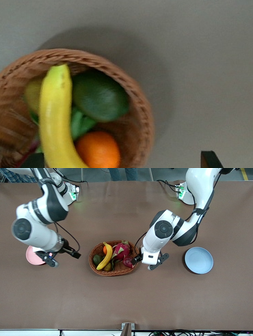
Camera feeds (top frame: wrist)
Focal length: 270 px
Input: How far must the end effector move forward until its tips are level with the banana located at [60, 128] (cm)? Number only.
Output: 17.9
Input: How far laterally do the gripper fingers have to travel to be aligned with the banana located at [60, 128] (cm)? Number only. Use signs: + is left.
Output: 9.3
